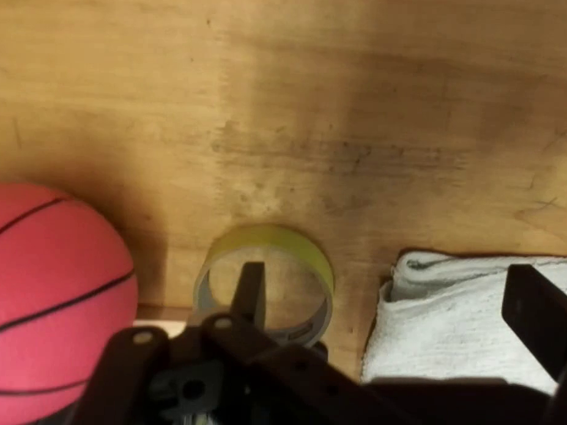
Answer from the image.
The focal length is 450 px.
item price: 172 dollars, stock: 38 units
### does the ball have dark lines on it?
yes, it does

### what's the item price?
172 dollars

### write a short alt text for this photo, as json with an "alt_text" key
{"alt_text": "a robot gripper above a ball, a roll of tape and a folded cloth"}

### What is the depth value of the pink ball at [24, 299] in mm? Reply in plain English.
It's 188 mm away.

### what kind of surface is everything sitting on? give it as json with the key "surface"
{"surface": "wood"}

